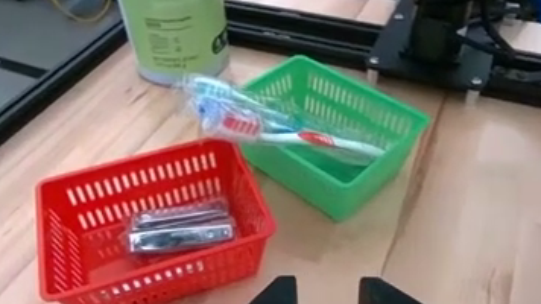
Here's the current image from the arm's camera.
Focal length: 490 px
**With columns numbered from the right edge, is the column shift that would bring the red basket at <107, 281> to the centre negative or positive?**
negative

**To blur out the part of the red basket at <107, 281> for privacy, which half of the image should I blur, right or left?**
left

